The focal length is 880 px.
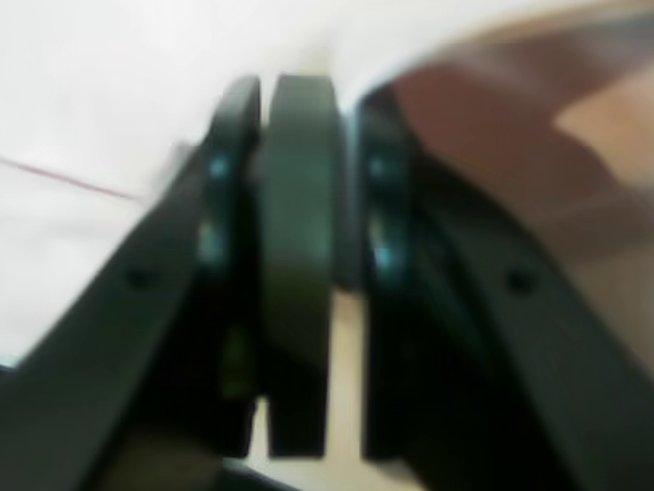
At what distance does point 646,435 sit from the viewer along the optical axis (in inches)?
2.60

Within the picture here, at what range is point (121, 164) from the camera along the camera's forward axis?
0.818 feet

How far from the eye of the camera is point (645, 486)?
6.1cm

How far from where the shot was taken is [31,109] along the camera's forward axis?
0.868 feet

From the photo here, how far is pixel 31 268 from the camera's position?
279 millimetres

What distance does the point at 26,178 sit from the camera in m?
0.272

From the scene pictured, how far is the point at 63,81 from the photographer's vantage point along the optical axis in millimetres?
255
